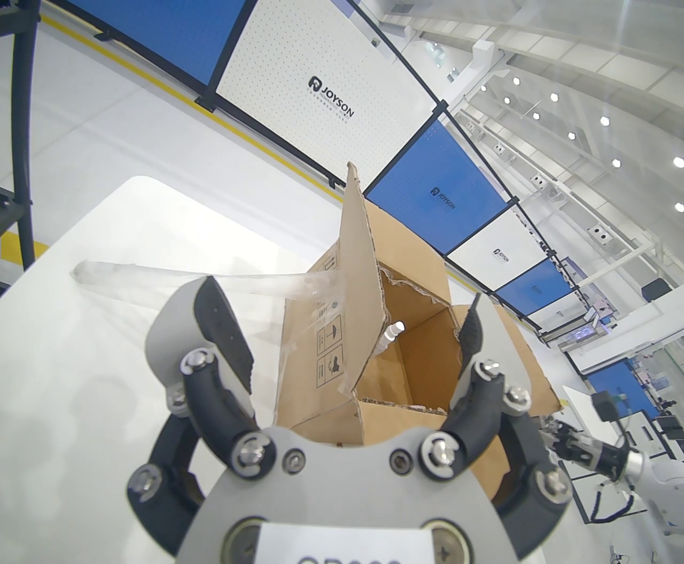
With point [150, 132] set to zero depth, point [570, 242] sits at 3.77 m.
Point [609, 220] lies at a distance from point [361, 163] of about 6.07 m.
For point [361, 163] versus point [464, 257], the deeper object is point [464, 257].
